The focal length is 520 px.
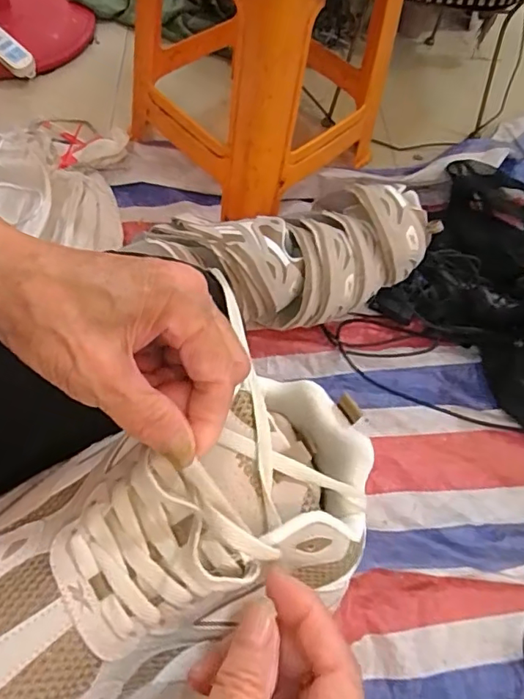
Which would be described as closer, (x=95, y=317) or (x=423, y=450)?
(x=95, y=317)

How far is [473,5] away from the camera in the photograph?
878 mm

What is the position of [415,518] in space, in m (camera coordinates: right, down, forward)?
(0.201, 0.213, 0.746)

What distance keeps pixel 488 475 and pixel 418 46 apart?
3.552 ft

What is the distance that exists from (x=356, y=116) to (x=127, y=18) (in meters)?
0.64

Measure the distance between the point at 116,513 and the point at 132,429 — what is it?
63 millimetres

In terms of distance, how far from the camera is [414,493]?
2.516ft

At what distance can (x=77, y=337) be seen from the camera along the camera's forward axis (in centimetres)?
20.7

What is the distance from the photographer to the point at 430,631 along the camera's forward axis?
695 mm

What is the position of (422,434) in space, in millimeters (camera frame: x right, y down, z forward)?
(235, 115, 807)

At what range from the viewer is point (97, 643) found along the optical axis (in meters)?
0.26

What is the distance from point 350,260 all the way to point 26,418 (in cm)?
54.5

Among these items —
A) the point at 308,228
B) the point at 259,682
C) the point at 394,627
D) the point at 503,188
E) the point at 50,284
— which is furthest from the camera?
the point at 503,188

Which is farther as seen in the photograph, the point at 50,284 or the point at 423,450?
the point at 423,450

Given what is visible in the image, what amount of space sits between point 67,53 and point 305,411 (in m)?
1.15

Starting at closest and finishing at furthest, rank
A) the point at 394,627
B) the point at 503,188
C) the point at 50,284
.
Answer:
the point at 50,284
the point at 394,627
the point at 503,188

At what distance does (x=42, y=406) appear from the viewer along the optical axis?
0.33 m

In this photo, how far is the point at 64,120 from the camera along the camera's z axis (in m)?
0.96

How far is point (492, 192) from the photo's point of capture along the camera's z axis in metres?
0.91

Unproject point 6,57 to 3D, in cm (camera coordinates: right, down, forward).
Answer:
(-51.8, -59.0, 93.2)

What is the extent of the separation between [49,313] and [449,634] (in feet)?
2.22

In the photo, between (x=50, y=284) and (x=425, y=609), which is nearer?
(x=50, y=284)

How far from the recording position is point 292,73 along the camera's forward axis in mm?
632
